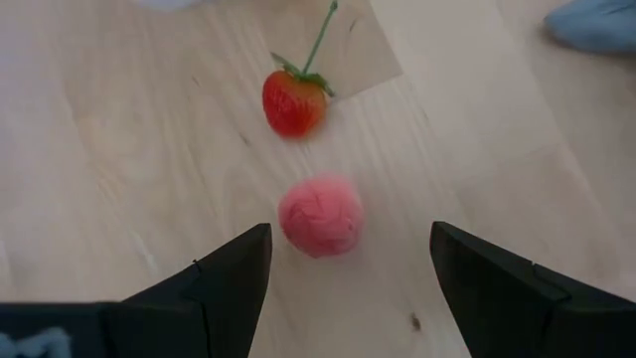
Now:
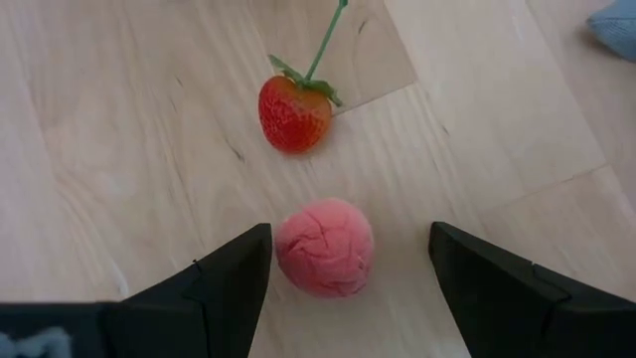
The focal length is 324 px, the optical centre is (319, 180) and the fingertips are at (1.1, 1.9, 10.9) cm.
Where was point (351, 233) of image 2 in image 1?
[341, 199]
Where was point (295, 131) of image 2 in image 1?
[294, 118]
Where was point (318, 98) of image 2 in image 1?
[313, 89]
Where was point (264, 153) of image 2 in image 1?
[268, 138]
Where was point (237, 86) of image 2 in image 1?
[244, 82]
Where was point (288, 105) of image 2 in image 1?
[287, 95]
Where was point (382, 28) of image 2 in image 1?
[369, 27]
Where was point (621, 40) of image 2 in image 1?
[575, 34]
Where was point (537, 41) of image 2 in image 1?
[503, 36]
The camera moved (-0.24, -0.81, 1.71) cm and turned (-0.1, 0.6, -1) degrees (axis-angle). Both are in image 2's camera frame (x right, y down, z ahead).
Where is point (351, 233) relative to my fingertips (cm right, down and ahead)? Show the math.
Match in image 1: (341, 199)
Lens distortion: small
Without the rotation = (341, 199) rotated by (0.1, -0.6, 1) degrees = (337, 199)
Shift in y = 199 - 233 = -34 px
Pixels from centre = 199 - 180 = 19 px
Depth = (focal length * move down - pixels from centre * move ahead) / shift = (324 * (-0.81) - 19 * 1.71) / (-34) = (-262.44 - 32.49) / (-34) = -294.93 / (-34) = 8.7 cm
Right of the camera = (x - centre x) * depth / focal length = (351 - 319) * 8.7 / 324 = 0.9 cm
Down from the camera = (y - centre y) * depth / focal length = (233 - 180) * 8.7 / 324 = 1.4 cm
Offset = (right, down, depth) - fingertips = (0.9, 1.4, 8.7) - (1.1, 1.9, 10.9) = (-0.2, -0.5, -2.2) cm
Is that point where the fingertips would close? maybe
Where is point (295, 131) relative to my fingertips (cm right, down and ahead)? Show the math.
Match in image 1: (294, 118)
Lens distortion: small
Without the rotation = (294, 118) rotated by (0.1, -0.6, 1) degrees = (292, 117)
Shift in y = 117 - 131 = -14 px
Pixels from centre = 117 - 180 = -63 px
Depth = (focal length * move down - pixels from centre * move ahead) / shift = (324 * (-0.81) - (-63) * 1.71) / (-14) = (-262.44 - (-107.73)) / (-14) = -154.71 / (-14) = 11.1 cm
Right of the camera = (x - centre x) * depth / focal length = (295 - 319) * 11.1 / 324 = -0.8 cm
Down from the camera = (y - centre y) * depth / focal length = (131 - 180) * 11.1 / 324 = -1.7 cm
Offset = (right, down, depth) - fingertips = (-0.8, -1.7, 11.1) - (1.1, 1.9, 10.9) = (-1.9, -3.6, 0.2) cm
Is that point where the fingertips would close? no
